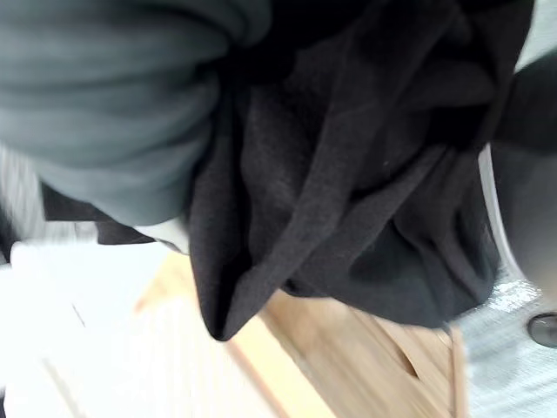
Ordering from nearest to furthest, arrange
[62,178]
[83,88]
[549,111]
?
[83,88], [62,178], [549,111]

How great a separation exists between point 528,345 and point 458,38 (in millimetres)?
812

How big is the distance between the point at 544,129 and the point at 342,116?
0.480ft

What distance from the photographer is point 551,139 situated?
0.13 m

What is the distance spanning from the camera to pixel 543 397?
0.58 meters

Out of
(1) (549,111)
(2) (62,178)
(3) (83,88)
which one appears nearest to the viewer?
(3) (83,88)

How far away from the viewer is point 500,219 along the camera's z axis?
159mm

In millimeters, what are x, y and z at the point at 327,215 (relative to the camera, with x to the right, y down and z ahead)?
(15, -1, 72)

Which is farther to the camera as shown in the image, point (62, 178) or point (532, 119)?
point (532, 119)

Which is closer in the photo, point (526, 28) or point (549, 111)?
point (526, 28)

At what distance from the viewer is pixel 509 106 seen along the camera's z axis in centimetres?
14.5

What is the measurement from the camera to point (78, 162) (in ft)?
0.22

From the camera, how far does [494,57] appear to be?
8.7 centimetres

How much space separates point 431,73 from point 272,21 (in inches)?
1.94

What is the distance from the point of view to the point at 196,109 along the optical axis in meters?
0.07

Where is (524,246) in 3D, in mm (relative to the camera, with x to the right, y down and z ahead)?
(150, 16, 155)

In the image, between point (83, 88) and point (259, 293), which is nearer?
point (83, 88)

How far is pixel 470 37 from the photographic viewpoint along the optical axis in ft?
0.27

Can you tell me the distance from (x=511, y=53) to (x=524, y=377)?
2.739 ft

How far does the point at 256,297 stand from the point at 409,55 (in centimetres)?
7.7

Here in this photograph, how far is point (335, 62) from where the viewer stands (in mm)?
69

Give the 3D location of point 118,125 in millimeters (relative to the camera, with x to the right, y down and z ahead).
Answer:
(-35, -21, 60)

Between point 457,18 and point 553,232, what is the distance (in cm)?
13.3
